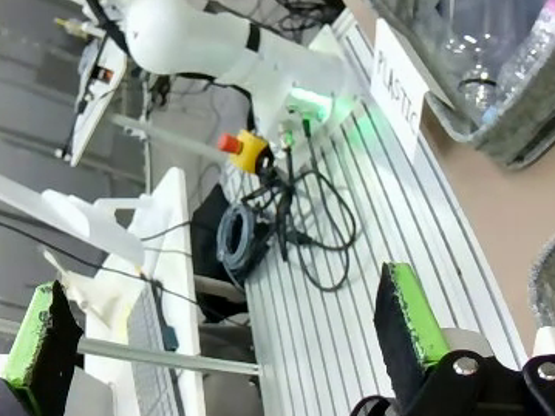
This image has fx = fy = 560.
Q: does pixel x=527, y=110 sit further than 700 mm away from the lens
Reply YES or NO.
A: NO
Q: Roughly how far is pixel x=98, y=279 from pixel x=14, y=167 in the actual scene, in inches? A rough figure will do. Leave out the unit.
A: 101
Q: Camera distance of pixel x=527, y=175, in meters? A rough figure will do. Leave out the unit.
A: 0.48
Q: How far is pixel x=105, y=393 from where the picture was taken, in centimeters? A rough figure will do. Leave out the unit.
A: 120
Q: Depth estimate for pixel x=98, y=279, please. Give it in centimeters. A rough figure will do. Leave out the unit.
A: 141
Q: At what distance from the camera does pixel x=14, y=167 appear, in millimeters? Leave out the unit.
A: 3551
